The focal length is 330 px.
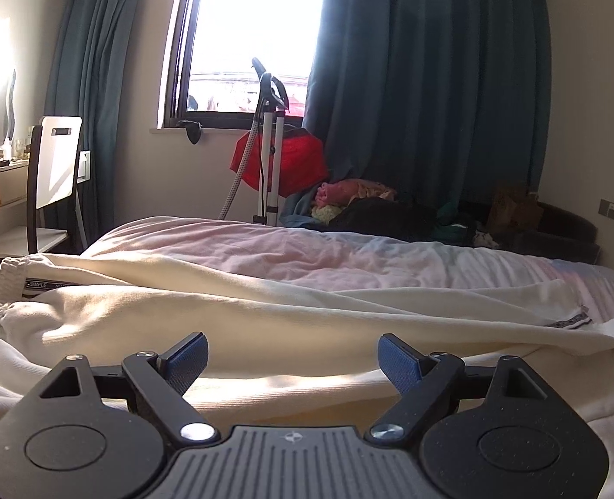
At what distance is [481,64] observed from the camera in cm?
148.5

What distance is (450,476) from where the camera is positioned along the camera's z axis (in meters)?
0.044

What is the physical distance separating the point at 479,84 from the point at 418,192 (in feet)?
2.542

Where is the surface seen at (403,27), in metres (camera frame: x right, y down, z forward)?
(0.525, -1.193, 1.389)

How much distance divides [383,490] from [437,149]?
5.960 ft

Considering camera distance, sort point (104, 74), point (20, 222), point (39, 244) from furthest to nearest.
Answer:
point (104, 74) > point (20, 222) > point (39, 244)

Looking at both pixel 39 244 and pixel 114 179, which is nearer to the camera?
pixel 39 244

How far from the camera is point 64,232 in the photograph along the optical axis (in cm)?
118.7

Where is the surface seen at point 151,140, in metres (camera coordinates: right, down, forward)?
(-0.850, -0.606, 1.571)

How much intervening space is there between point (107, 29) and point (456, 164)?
211.1 centimetres

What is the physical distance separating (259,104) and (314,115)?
497 mm

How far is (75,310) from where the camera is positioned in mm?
239

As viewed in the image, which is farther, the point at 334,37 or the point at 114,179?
the point at 114,179

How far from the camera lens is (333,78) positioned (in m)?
1.472

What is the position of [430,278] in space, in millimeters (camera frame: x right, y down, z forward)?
(225, 52, 558)

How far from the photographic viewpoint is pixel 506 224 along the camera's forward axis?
4.985 feet

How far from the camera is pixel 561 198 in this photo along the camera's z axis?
1517 mm

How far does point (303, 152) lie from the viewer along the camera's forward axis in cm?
132.2

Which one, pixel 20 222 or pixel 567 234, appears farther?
pixel 567 234

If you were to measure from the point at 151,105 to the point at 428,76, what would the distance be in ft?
4.994

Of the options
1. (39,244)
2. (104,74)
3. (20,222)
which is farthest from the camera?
(104,74)

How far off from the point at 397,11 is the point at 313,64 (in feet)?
1.908

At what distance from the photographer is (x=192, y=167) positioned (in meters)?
1.632
